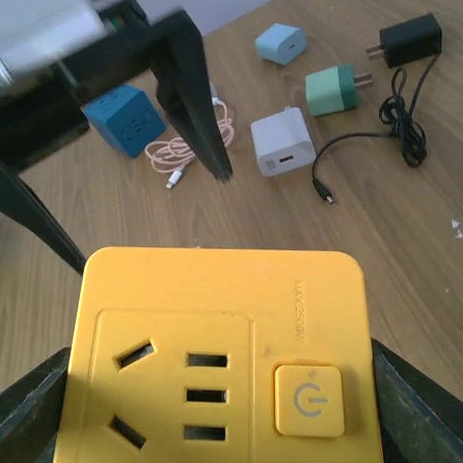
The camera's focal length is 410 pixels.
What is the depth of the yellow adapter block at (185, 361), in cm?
7.9
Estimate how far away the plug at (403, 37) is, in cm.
39.0
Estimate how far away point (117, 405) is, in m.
0.075
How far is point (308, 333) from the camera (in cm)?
7.9
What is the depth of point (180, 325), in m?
0.080
